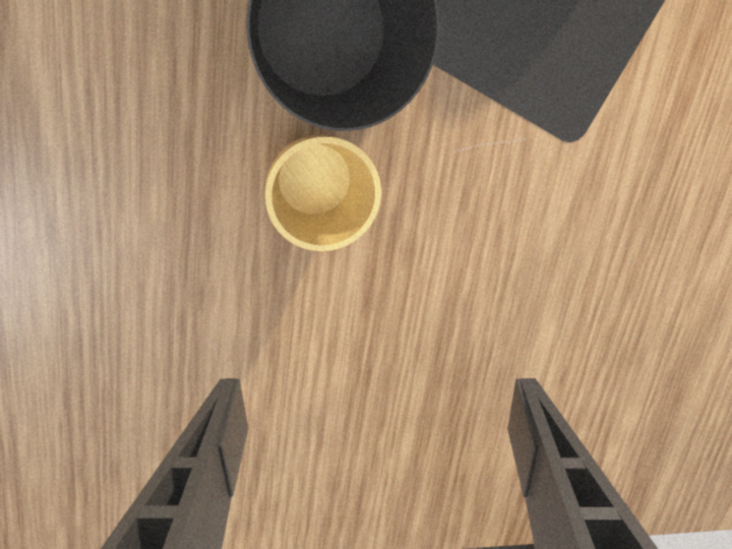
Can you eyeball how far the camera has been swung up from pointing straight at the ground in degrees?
26
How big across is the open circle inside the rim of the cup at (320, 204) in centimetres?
4
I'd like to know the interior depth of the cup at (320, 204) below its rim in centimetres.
3
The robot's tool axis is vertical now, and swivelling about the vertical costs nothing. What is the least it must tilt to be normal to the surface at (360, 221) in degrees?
83
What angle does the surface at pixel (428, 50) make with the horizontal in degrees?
86
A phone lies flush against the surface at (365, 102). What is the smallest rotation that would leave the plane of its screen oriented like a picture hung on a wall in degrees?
7
